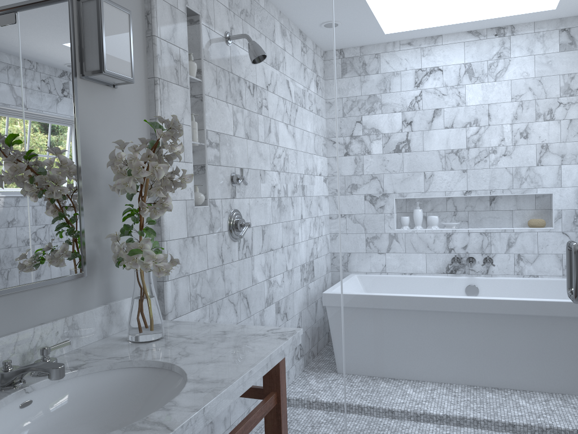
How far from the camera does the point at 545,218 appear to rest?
5.37 m

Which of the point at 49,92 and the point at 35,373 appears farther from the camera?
the point at 49,92

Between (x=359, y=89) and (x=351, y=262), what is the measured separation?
2333 mm

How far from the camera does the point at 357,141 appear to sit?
6362mm

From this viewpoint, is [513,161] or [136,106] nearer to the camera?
[136,106]

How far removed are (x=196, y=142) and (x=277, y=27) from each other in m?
2.05

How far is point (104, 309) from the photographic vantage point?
170cm

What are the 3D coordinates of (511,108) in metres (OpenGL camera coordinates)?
(2.58, 1.26, -5.81)

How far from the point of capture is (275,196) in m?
5.47

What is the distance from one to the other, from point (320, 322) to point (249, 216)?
143 cm

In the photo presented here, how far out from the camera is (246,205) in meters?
5.21

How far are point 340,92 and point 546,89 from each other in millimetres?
2458

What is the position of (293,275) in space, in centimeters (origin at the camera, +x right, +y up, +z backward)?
(4, -62, -529)

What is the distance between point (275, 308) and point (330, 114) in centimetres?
290

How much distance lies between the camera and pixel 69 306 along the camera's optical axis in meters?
1.58

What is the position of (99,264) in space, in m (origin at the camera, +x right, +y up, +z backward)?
(-0.65, -0.16, -1.71)

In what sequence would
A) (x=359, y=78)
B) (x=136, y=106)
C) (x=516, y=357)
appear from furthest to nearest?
(x=359, y=78) > (x=516, y=357) > (x=136, y=106)

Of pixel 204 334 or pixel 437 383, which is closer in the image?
pixel 204 334

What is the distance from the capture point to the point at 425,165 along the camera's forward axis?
5915mm

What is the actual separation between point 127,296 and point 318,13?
542 cm

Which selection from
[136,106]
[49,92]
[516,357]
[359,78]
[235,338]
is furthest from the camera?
[359,78]

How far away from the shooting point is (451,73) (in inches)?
244

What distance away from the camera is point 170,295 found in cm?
203
